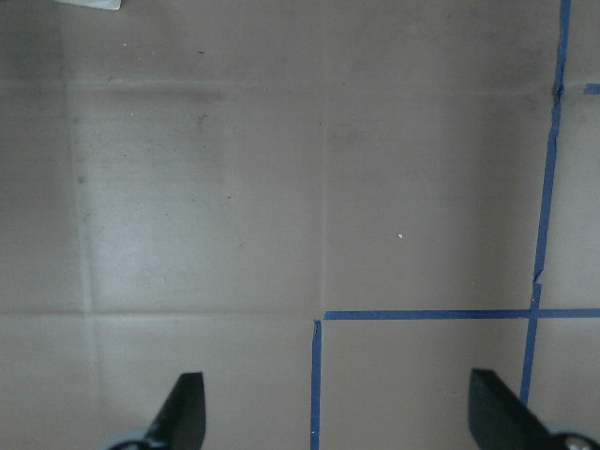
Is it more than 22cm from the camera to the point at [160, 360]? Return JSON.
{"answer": true}
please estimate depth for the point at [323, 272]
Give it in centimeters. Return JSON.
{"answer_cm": 45.6}
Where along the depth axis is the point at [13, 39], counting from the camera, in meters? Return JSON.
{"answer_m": 0.406}
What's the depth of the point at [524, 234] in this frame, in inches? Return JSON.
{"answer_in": 17.8}
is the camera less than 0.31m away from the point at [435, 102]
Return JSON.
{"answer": false}
